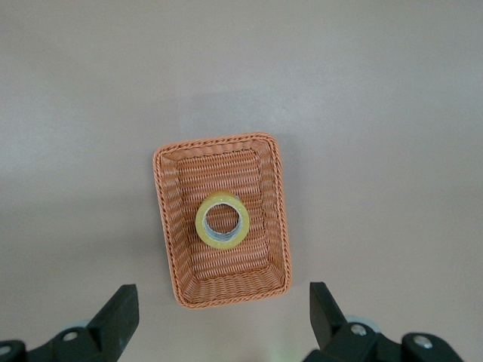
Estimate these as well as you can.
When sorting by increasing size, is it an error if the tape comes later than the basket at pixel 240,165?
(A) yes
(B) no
A
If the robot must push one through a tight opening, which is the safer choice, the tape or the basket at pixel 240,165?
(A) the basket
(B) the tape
B
